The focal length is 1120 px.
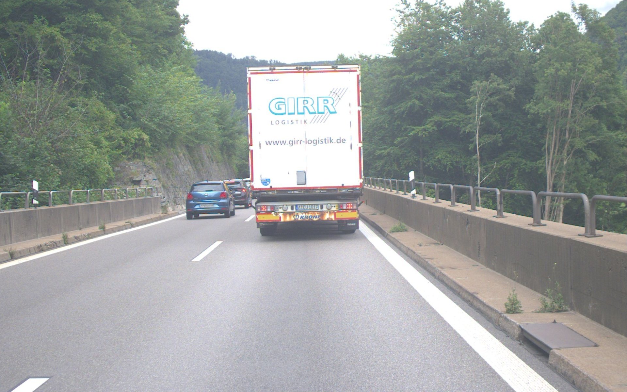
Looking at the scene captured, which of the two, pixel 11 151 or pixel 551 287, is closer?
pixel 551 287

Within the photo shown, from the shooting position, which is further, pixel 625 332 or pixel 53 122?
pixel 53 122

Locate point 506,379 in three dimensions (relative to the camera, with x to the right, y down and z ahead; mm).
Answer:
(1452, 1381, 8308)

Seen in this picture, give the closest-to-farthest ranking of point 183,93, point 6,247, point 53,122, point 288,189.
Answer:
1. point 6,247
2. point 288,189
3. point 53,122
4. point 183,93

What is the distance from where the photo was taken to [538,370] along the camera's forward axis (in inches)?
339

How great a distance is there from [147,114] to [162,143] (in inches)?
157

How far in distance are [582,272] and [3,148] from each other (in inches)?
1186

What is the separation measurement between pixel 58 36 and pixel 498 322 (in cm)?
4411

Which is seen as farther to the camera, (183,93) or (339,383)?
(183,93)

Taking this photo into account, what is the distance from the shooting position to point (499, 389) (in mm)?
7927

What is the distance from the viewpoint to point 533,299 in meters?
12.1

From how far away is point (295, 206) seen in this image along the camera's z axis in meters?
24.7

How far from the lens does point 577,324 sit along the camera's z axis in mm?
10096

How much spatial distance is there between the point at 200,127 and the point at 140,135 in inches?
581

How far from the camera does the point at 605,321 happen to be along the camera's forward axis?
390 inches

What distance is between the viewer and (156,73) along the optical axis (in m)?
65.0

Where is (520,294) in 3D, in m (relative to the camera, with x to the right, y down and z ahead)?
(2.34, 1.15, 12.56)

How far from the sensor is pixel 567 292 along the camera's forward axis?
11.0 meters

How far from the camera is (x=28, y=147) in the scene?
4100 centimetres

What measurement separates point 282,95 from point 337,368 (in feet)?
52.1

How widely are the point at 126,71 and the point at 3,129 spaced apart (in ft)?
72.9

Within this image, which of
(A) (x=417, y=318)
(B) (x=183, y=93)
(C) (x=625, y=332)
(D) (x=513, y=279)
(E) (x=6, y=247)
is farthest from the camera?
(B) (x=183, y=93)

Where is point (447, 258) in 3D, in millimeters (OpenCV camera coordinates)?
(2168, 1060, 17870)
